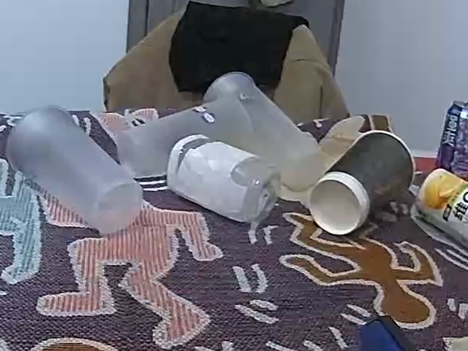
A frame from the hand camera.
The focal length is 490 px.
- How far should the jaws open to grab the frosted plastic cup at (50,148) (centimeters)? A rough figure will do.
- roughly 7 cm
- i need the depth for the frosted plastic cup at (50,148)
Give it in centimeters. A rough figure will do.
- roughly 48 cm
